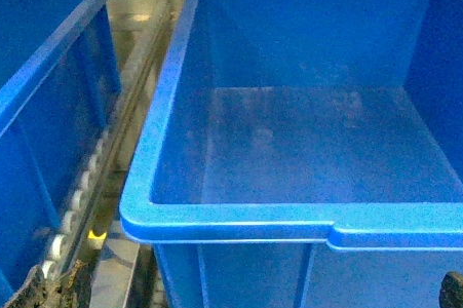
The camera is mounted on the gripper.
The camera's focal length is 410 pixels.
hand lined up w/ the box at (335, 230) to within 5 centimetres? Reply YES or NO.
NO.
How far is the box at (335, 230) in front of your fingers, counting only the direction they point? Roughly is fine. Say it as you would aloud.
Ten centimetres.
